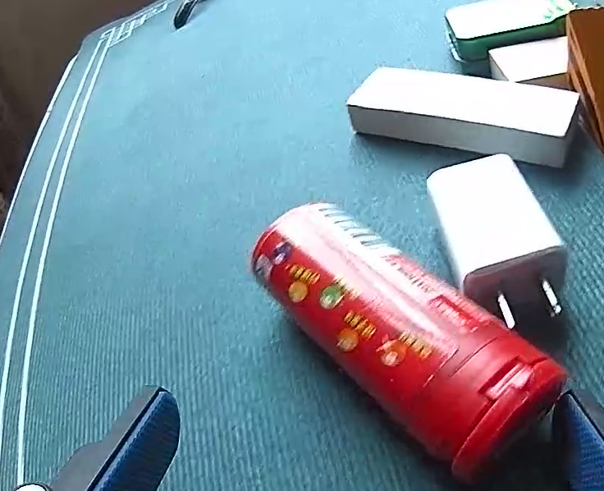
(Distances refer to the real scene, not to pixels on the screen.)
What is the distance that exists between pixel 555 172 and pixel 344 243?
89 mm

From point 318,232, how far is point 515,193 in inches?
2.29

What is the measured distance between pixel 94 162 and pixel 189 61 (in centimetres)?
10.5

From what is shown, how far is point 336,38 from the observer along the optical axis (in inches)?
11.33

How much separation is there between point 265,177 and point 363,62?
0.303ft

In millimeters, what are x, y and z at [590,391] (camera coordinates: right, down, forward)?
(74, 38, 113)

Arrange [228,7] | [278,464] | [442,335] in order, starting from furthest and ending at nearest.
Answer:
[228,7] → [278,464] → [442,335]

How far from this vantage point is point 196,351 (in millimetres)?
167

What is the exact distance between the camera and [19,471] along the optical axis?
0.16 meters

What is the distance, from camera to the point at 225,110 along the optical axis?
0.889 ft

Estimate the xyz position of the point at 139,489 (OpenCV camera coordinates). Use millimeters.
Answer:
(-35, 50, 94)

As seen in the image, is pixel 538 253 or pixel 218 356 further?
pixel 218 356

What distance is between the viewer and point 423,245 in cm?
16.3

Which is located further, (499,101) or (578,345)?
(499,101)

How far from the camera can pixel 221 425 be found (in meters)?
0.14

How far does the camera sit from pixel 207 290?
18.4 cm

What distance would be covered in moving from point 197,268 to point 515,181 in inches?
4.71

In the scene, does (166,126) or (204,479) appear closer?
(204,479)

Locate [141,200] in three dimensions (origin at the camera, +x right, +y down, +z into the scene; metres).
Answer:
(-0.079, -0.022, 0.240)

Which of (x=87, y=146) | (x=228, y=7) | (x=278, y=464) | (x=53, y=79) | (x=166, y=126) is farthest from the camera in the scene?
(x=53, y=79)

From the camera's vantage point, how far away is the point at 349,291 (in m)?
0.12

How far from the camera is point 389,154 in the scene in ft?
0.65
